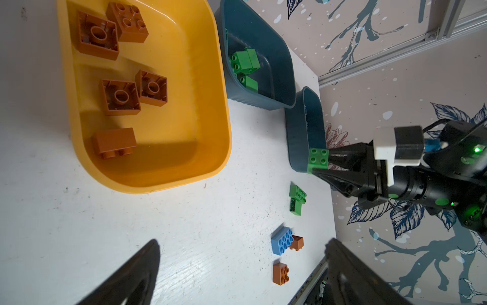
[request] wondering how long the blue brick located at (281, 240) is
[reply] Approximately 6.6 cm
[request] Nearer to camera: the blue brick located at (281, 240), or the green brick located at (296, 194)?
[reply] The blue brick
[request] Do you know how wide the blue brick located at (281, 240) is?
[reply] Approximately 4.0 cm
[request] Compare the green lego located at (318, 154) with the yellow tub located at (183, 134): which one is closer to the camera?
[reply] The yellow tub
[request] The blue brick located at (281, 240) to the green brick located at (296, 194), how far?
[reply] Approximately 13.3 cm
